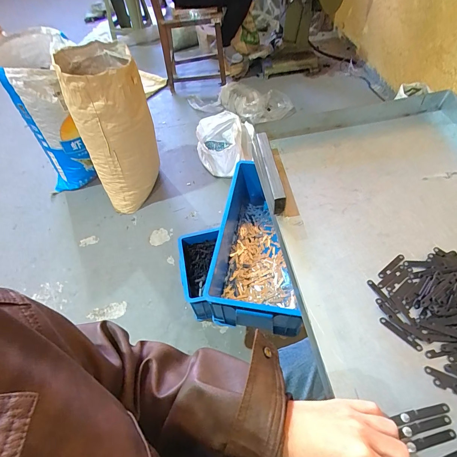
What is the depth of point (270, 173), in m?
0.509
